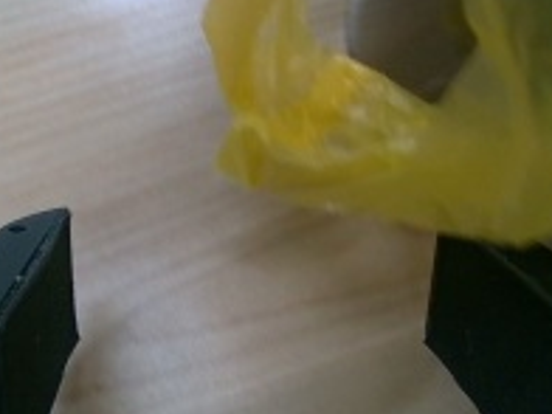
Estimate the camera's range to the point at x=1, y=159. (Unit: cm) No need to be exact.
13 cm

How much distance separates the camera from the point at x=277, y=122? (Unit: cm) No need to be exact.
9 cm

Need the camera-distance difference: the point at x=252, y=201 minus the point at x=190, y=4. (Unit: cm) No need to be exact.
-3 cm

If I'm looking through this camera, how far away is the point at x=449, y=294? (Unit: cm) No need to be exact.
9 cm

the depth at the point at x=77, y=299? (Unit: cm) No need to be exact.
11 cm

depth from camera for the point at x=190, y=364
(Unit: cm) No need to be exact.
11 cm

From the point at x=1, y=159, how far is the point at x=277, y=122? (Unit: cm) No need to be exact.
7 cm

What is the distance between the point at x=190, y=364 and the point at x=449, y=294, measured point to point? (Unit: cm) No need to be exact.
5 cm

